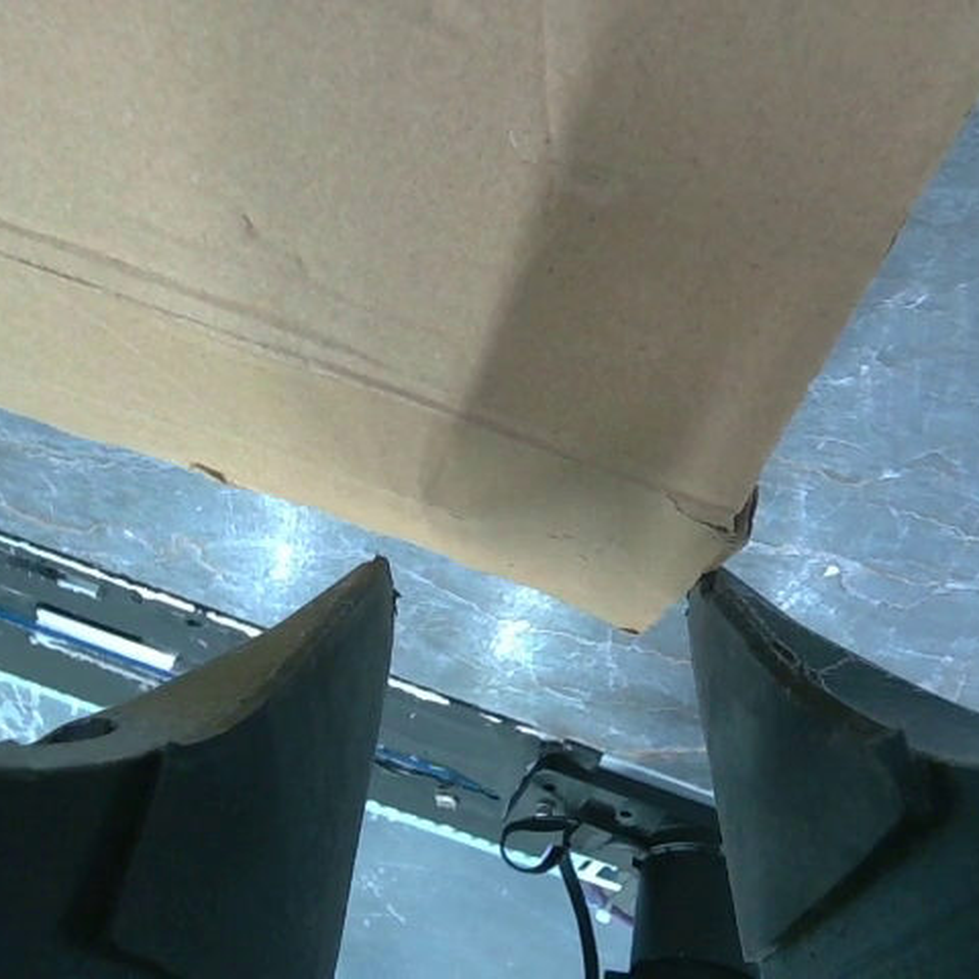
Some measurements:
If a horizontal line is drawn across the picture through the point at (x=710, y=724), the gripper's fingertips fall above it.
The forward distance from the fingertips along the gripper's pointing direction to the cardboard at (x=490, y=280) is 1.4 cm.
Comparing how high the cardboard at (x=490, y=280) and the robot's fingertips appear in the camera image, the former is higher.
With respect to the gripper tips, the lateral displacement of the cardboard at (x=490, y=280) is 0.6 cm left.
